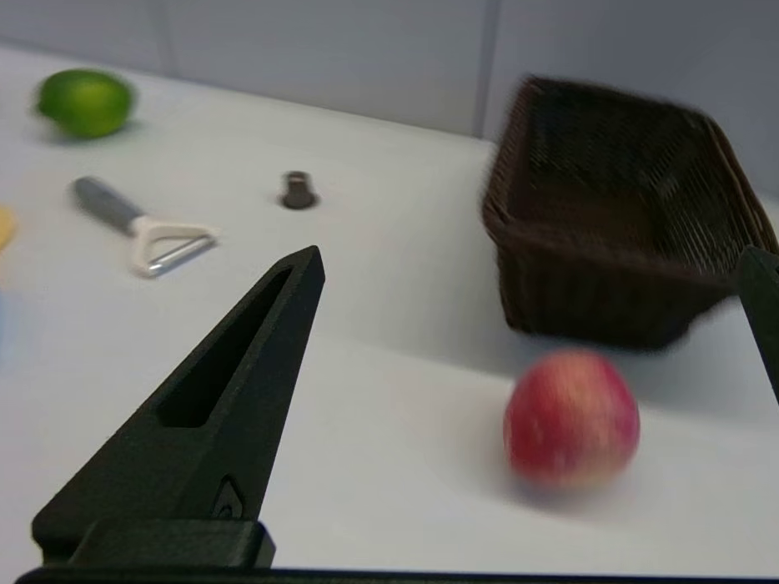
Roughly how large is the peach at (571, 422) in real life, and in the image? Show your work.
True span ≈ 7.7 cm
Opposite edges: (571, 349), (571, 488)
Apparent span = 488 - 349 = 139 px
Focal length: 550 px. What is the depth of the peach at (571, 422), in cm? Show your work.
Depth = focal length × true span / apparent span = 550 × 7.7 / 139 = 30.5 cm
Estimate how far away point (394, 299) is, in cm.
44.5
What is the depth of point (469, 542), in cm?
29.6
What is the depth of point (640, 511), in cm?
31.5
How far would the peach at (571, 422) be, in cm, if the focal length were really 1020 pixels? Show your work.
Depth = focal length × true span / apparent span = 1020 × 7.7 / 139 = 56.5 cm
